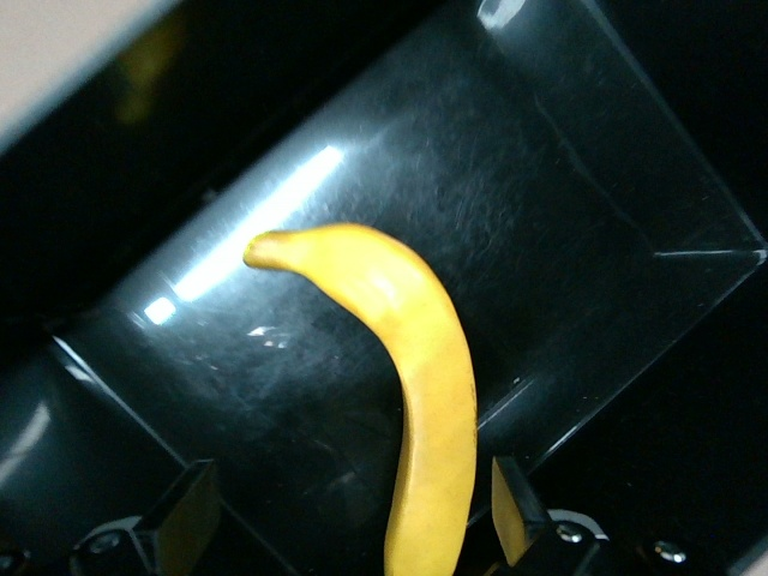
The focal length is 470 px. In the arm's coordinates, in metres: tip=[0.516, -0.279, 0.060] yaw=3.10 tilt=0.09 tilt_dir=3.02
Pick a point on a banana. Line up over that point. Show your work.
Banana: pixel (414, 396)
Where the gripper would land: (355, 404)
Offset right in the image ~ 0.024 m
Offset up in the image ~ 0.014 m
Image right, in the arm's axes = (cos(yaw), sin(yaw)) = (cos(3.10), sin(3.10)) = (-0.999, 0.042)
Image up, in the arm's axes = (-sin(yaw), cos(yaw)) = (-0.042, -0.999)
Move = offset right * image right + offset up * image up = 0.024 * (-0.999, 0.042) + 0.014 * (-0.042, -0.999) = (-0.025, -0.013) m
Target = tip + move = (0.516, -0.279) + (-0.025, -0.013) = (0.491, -0.292) m
Length of the move = sqrt((-0.025)**2 + (-0.013)**2) = 0.028 m
Lined up before the move (within 0.02 m)? 0.028 >= 0.02, so no
